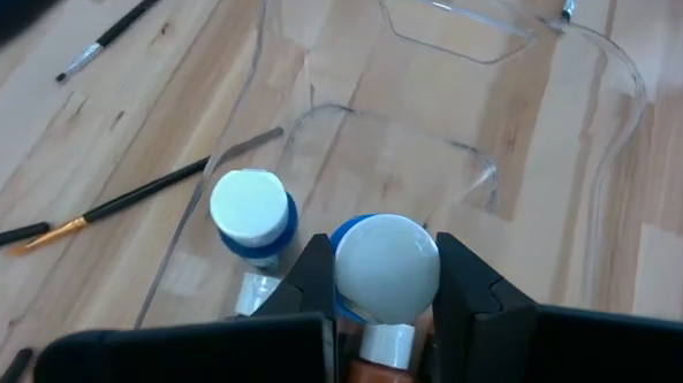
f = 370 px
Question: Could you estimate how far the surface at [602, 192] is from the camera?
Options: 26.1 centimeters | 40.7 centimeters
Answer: 26.1 centimeters

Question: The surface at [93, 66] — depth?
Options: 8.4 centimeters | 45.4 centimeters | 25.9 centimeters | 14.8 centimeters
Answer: 25.9 centimeters

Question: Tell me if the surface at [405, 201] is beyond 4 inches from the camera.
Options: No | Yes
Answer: Yes

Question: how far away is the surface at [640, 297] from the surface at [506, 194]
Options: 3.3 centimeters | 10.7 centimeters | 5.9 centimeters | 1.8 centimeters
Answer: 10.7 centimeters

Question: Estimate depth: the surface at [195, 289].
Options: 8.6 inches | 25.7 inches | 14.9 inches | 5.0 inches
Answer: 8.6 inches

